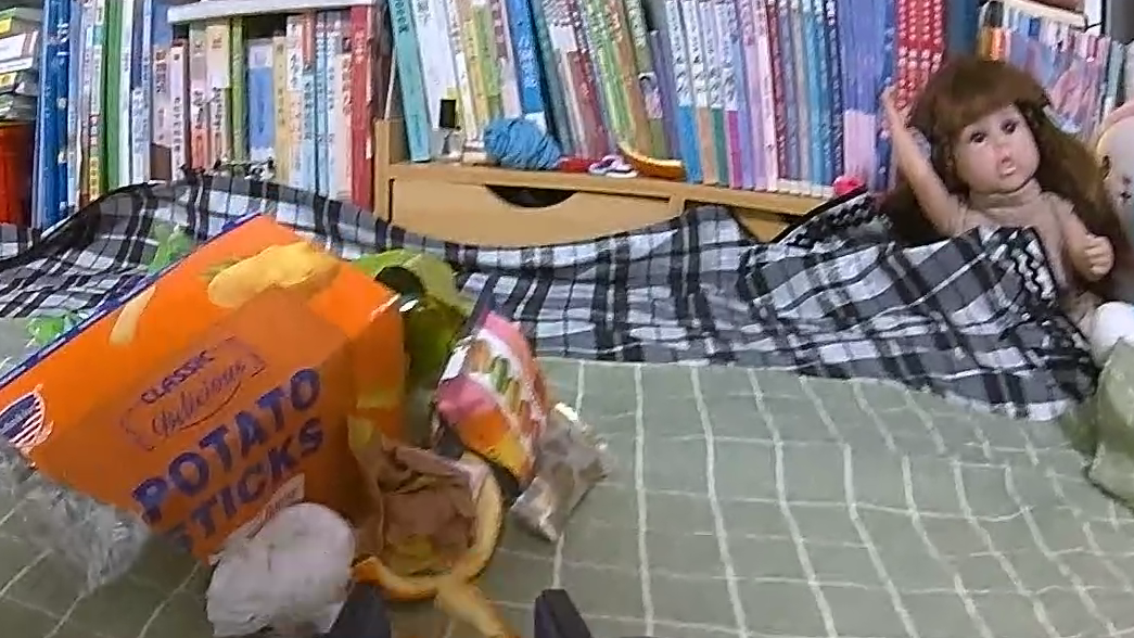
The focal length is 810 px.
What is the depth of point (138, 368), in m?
0.244
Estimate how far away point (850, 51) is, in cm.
59.7
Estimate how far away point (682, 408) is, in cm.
37.6
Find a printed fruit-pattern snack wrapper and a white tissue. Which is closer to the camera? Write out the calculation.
Printed fruit-pattern snack wrapper: pixel (489, 398), depth ≈ 27.0 cm
White tissue: pixel (279, 575), depth ≈ 22.7 cm
Comparison: 22.7 < 27.0
Closer: white tissue
